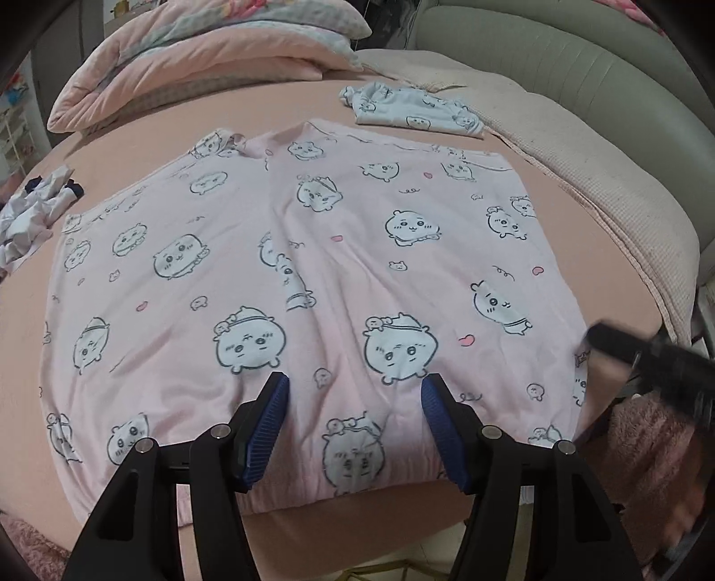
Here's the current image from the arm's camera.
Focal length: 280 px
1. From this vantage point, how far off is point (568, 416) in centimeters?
Close to 11.4 cm.
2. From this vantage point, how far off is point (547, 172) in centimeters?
Close to 30.5 cm.
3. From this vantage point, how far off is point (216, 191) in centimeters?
Close to 22.0 cm.
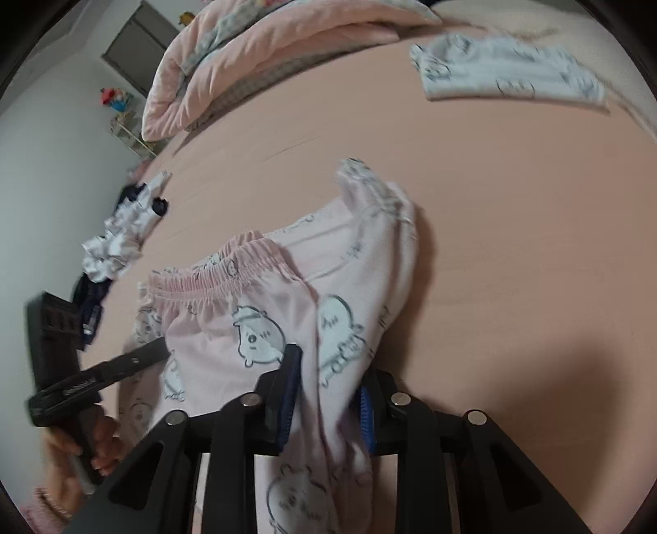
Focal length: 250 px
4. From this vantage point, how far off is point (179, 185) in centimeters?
Close to 42.1 cm.
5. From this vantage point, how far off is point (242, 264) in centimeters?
Close to 14.7 cm.
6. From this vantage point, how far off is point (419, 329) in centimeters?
Close to 10.4 cm.
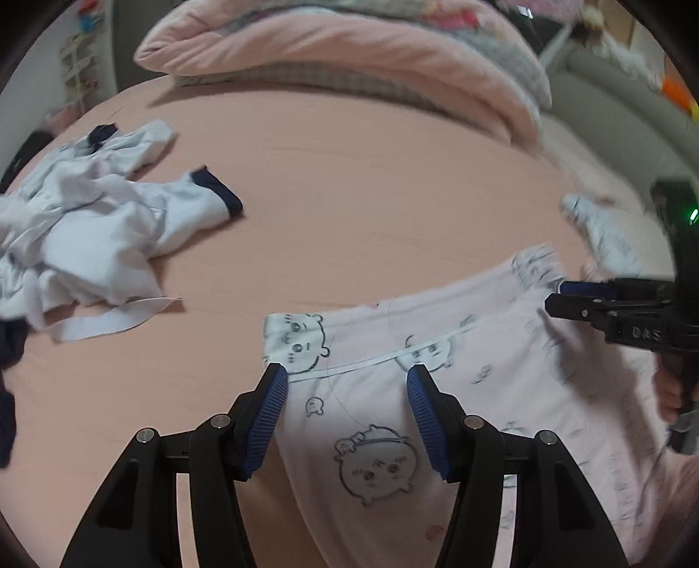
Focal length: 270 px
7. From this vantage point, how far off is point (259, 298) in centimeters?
Close to 15.8 cm.
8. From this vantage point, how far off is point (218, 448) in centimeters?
Close to 6.2 cm.
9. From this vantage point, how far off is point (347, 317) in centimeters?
Close to 15.8 cm.
